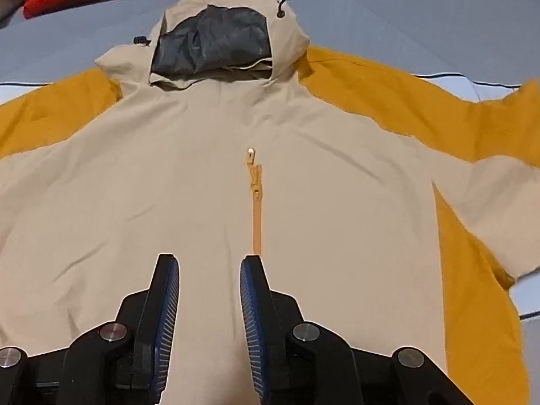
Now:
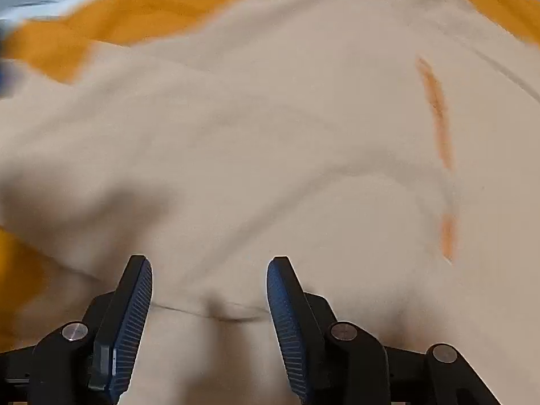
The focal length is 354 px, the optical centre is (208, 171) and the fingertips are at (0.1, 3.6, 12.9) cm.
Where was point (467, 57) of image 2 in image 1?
[290, 141]
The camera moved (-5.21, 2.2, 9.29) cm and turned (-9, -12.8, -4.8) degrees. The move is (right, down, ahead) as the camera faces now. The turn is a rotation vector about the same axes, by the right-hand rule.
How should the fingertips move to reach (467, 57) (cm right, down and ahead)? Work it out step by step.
In image 1: (290, 141)
Lens distortion: too large to triangulate
Depth: about 22.1 cm
Right of the camera: about 21.4 cm
Down from the camera: about -9.4 cm
Offset = (right, down, depth) - fingertips = (21.4, -9.4, 22.1) - (0.1, 3.6, 12.9) = (21.3, -13.0, 9.2) cm
Between the fingers? no
